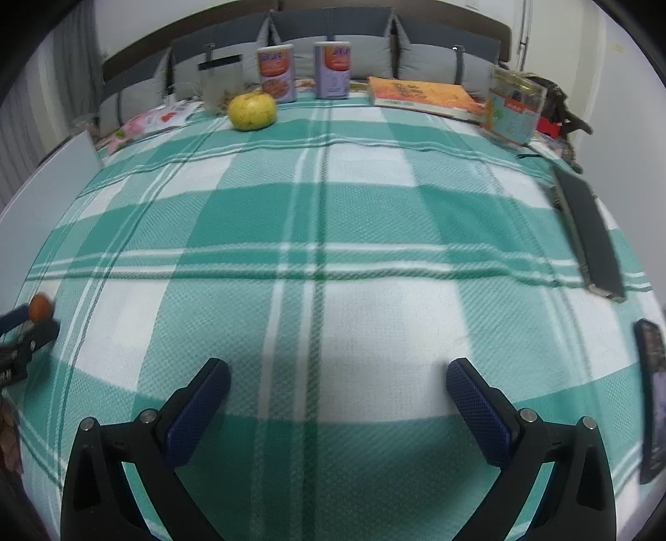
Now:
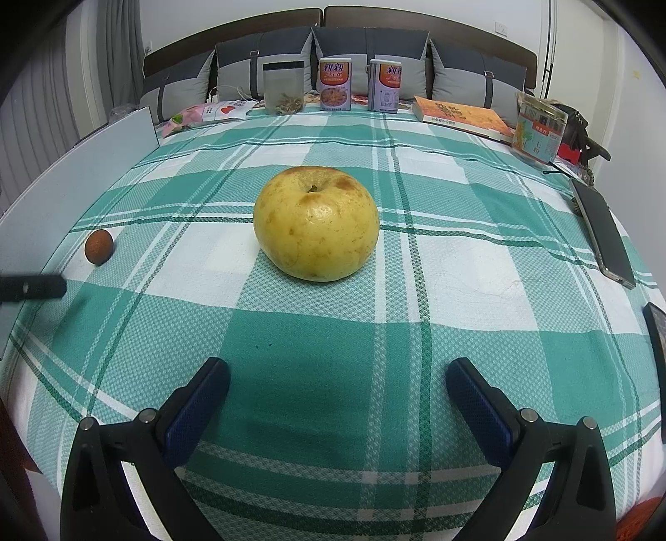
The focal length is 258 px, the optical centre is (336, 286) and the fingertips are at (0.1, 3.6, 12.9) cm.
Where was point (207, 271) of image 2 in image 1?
[112, 350]
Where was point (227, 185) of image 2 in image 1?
[141, 227]
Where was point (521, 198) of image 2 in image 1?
[487, 198]
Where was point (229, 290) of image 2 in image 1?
[129, 374]
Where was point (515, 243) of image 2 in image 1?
[468, 274]
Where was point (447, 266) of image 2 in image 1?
[359, 332]
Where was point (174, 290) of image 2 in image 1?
[91, 371]
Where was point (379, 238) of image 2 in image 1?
[278, 294]
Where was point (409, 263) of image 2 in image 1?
[308, 331]
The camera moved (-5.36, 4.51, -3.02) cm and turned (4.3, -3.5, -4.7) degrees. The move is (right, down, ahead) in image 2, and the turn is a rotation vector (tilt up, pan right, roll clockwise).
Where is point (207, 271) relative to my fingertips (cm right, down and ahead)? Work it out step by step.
Same point in image 1: (112, 350)
Lens distortion: too large to triangulate
Estimated depth ≈ 15.1 cm
Right of the camera ≈ -8.4 cm
Down from the camera ≈ -1.0 cm
Offset = (right, down, depth) - fingertips = (-8.4, -1.0, 15.1) - (0.1, 3.6, 12.9) = (-8.5, -4.6, 2.2) cm
Is that point where the fingertips would close? no
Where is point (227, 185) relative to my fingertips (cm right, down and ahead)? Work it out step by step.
Same point in image 1: (141, 227)
Lens distortion: too large to triangulate
Estimated depth ≈ 22.6 cm
Right of the camera ≈ -10.9 cm
Down from the camera ≈ -10.0 cm
Offset = (right, down, depth) - fingertips = (-10.9, -10.0, 22.6) - (0.1, 3.6, 12.9) = (-11.0, -13.6, 9.7) cm
Is that point where the fingertips would close? no
